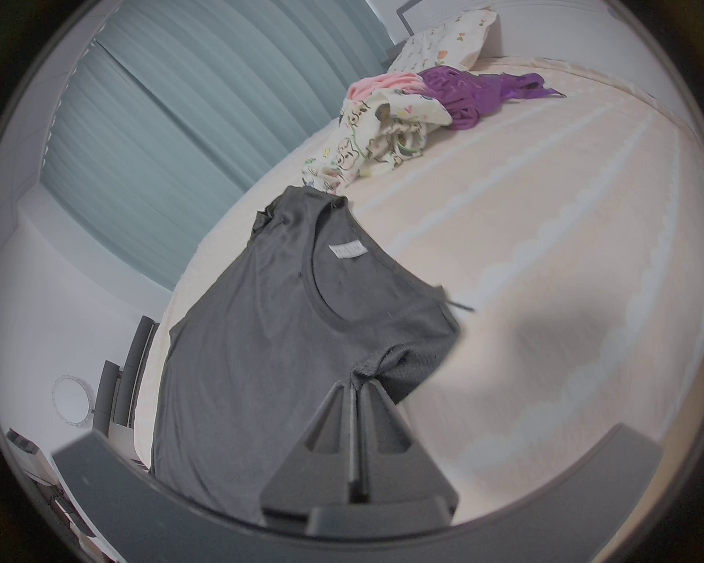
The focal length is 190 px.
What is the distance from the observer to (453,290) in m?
0.114

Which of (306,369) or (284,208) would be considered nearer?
(306,369)

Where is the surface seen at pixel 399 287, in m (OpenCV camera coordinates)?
(0.035, 0.005, 0.138)

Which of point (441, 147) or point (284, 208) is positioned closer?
point (441, 147)

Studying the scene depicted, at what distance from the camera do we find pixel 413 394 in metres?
0.092

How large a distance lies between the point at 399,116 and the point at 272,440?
1.139 feet

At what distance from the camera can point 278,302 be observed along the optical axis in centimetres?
20.3

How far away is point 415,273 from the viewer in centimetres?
13.6

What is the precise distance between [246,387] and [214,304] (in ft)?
0.757

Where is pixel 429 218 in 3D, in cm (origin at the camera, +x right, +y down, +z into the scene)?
(6.8, -5.6, 15.5)

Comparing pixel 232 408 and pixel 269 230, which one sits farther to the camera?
pixel 269 230

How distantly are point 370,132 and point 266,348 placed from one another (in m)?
0.275

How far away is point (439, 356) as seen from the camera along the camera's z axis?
9.3 cm

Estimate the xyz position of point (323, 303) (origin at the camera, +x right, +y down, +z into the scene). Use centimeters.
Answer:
(-2.5, 1.9, 16.5)

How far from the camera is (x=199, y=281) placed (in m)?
0.541

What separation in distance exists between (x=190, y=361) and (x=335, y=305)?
0.339 metres

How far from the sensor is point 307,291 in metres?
0.183

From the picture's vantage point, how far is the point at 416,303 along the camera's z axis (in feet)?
0.398

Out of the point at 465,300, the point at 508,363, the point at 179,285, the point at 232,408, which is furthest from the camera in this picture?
the point at 179,285

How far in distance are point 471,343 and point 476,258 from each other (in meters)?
0.058

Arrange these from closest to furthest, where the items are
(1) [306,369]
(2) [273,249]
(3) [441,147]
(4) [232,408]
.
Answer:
(1) [306,369] < (4) [232,408] < (3) [441,147] < (2) [273,249]

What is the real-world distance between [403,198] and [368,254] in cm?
7.6

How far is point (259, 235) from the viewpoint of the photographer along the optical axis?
0.351 meters
